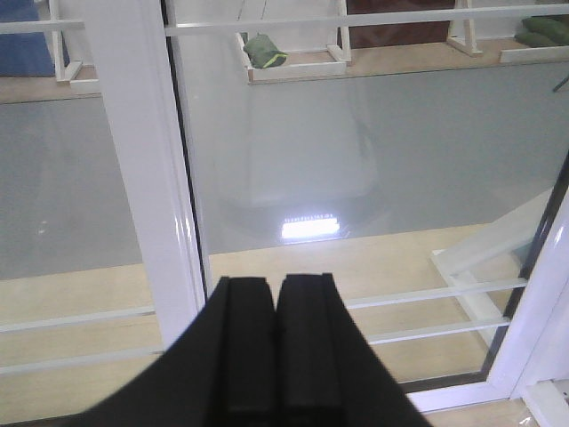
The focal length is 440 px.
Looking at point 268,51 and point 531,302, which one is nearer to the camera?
point 268,51

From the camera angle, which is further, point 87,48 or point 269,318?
point 87,48

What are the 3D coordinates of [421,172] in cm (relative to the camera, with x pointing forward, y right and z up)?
(64.5, 21.3, 3.5)

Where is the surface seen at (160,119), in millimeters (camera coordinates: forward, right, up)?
(511, -135, 89)

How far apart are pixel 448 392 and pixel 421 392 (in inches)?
2.38

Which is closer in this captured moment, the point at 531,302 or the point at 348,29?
the point at 348,29

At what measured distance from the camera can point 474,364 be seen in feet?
3.157

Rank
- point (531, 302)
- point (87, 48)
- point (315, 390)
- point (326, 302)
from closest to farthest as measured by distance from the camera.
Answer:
point (315, 390) → point (326, 302) → point (87, 48) → point (531, 302)

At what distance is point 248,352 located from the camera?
0.087 metres

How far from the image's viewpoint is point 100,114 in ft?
1.691

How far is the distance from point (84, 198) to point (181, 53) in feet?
0.792

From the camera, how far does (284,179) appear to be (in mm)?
593

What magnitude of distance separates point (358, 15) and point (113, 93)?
284 millimetres

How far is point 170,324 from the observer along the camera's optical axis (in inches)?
27.79

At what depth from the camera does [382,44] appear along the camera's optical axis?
50.6 centimetres

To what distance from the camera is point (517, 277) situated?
0.808 metres

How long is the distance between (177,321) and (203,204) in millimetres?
217

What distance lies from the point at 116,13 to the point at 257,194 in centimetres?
28.2

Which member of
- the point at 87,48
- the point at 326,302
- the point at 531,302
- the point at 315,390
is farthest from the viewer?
the point at 531,302

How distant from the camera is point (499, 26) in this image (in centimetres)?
51.8

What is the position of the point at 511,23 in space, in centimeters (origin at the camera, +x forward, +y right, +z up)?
(52.0, 27.6, 20.3)

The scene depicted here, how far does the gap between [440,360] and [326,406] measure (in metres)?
0.988

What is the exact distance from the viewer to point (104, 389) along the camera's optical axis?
90.2cm
